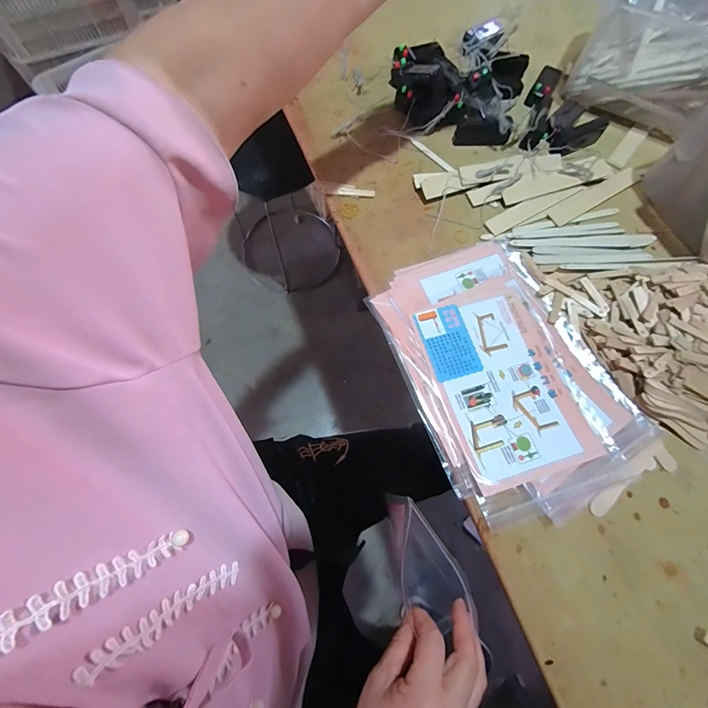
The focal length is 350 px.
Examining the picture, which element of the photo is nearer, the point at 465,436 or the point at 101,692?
the point at 101,692

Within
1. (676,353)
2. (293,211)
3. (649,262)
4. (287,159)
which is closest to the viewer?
(676,353)

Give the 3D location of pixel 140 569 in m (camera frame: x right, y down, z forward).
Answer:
(-0.123, 0.125, 0.201)

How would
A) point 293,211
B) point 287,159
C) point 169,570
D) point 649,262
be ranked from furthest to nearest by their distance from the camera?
point 293,211
point 287,159
point 649,262
point 169,570

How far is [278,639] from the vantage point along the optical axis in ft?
1.004

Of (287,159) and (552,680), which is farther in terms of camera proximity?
(287,159)

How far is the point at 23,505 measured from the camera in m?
0.153

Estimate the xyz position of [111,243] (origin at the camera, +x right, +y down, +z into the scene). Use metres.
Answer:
(-0.134, -0.061, 0.193)

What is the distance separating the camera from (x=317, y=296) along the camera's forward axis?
1241 millimetres

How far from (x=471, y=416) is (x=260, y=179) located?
0.721m

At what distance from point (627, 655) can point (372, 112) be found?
0.698 metres

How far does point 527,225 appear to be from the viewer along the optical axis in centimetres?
46.6

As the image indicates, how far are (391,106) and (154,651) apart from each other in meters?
0.647

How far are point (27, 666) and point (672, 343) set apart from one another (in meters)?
0.562

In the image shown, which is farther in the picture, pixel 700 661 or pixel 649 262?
pixel 649 262

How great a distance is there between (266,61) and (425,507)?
1.096 m

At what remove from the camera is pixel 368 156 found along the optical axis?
499mm

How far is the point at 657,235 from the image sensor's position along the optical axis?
47.7cm

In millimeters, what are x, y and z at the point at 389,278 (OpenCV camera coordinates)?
(44, -94, 434)

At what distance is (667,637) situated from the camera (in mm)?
324

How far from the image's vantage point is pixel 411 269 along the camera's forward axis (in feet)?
1.446

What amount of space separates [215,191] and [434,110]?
40.9cm

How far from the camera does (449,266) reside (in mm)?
446
